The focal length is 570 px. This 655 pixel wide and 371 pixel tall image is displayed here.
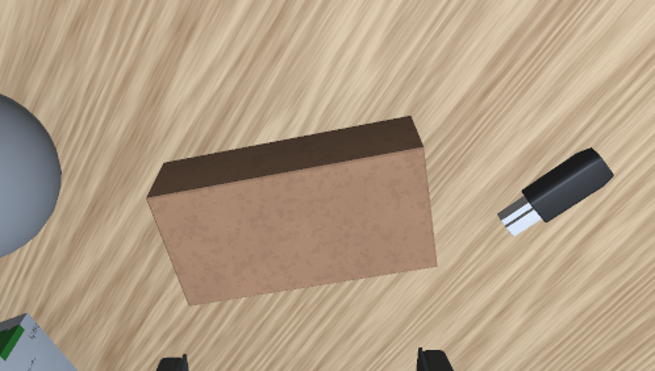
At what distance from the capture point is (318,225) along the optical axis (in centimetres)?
24.1

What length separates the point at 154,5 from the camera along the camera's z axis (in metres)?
0.231

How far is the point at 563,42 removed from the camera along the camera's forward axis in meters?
0.244

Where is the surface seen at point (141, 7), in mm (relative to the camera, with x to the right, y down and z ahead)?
(-75, -72, 231)

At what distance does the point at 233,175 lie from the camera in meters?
0.236

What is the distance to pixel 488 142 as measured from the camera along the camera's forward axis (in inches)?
10.39

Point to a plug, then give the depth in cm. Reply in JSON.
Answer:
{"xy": [557, 191], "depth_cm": 26.2}

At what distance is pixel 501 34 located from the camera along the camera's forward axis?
0.791ft

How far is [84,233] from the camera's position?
281 mm

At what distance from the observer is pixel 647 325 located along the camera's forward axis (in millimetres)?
318

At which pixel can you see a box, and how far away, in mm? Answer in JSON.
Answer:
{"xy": [297, 212], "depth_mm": 238}

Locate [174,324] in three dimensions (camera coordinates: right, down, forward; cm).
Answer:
(-8.5, 7.7, 31.0)
